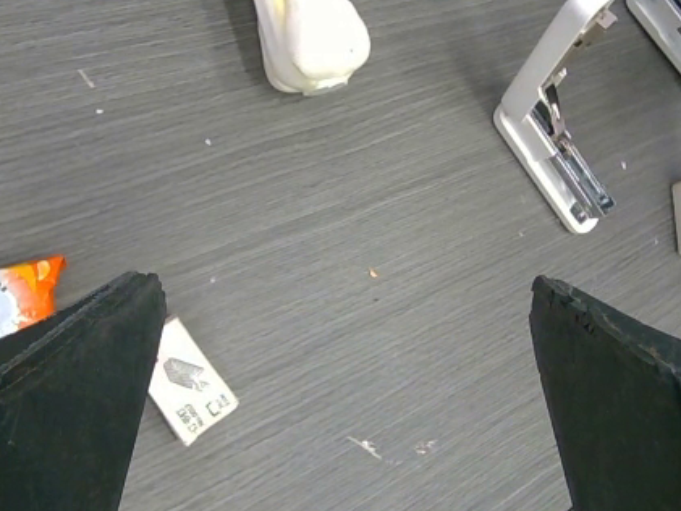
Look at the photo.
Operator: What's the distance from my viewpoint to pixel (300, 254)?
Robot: Approximately 35.2 centimeters
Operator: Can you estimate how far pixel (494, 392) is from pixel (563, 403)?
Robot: Approximately 27.8 centimeters
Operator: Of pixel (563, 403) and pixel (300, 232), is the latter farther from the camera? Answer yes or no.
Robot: Yes
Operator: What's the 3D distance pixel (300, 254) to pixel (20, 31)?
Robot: Approximately 17.8 centimeters
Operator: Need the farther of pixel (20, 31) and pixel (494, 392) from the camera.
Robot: Pixel (494, 392)
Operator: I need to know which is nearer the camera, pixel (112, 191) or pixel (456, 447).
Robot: Pixel (112, 191)
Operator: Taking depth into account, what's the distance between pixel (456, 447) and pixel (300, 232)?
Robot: Approximately 15.8 centimeters
